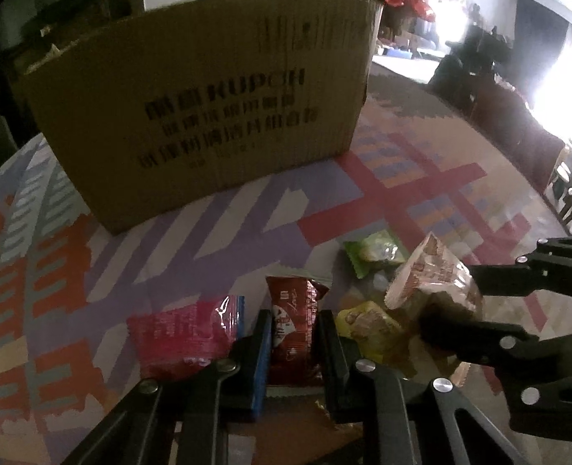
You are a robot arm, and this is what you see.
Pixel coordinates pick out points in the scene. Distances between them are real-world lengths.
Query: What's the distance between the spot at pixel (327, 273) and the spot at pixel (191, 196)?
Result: 4.7 inches
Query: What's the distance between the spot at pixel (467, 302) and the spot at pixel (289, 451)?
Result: 4.9 inches
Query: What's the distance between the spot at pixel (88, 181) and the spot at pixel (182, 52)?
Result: 4.0 inches
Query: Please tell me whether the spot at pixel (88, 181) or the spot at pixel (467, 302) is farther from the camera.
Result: The spot at pixel (88, 181)
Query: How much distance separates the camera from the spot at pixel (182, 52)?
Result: 4.1 inches
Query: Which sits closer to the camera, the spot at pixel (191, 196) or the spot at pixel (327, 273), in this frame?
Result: The spot at pixel (327, 273)
